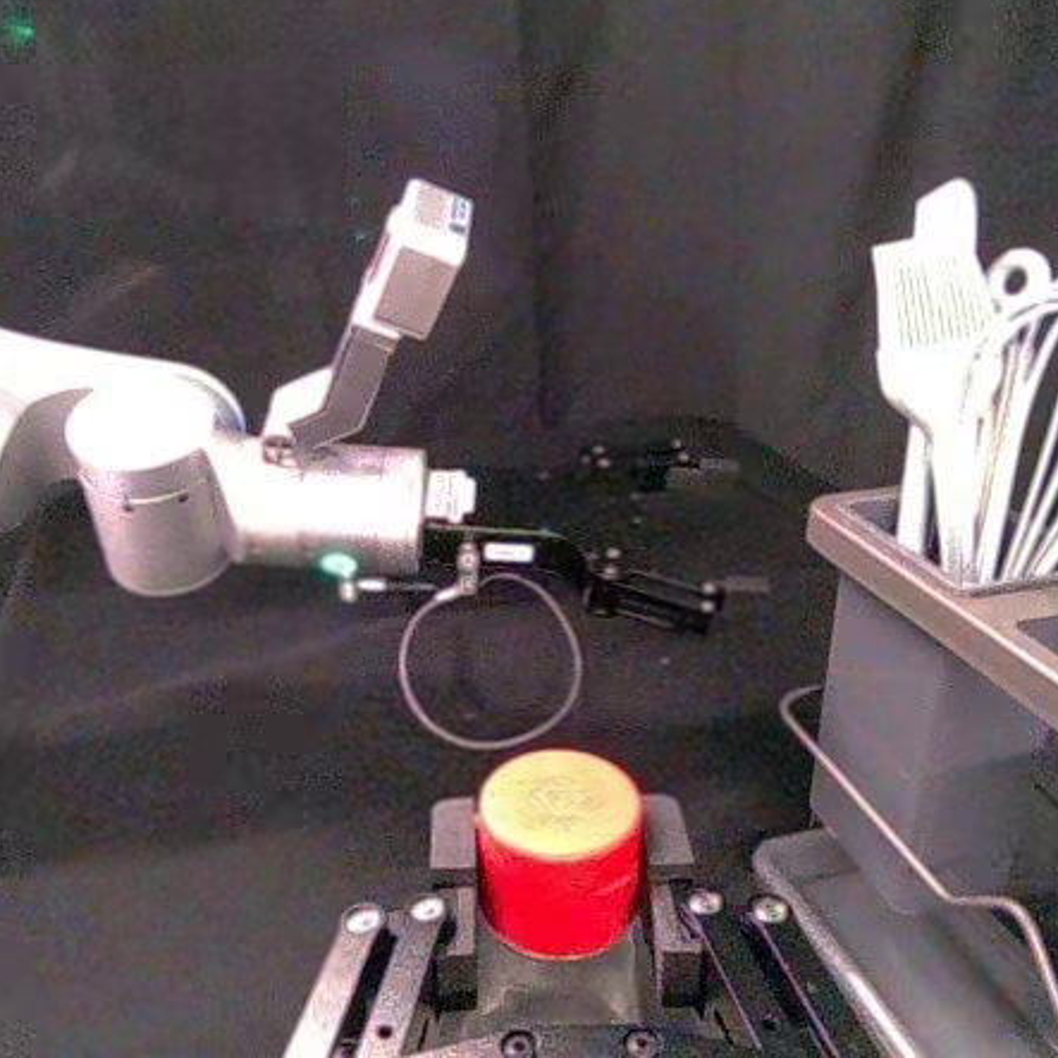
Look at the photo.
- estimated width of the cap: 2.4 cm.
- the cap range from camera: 12.8 cm.
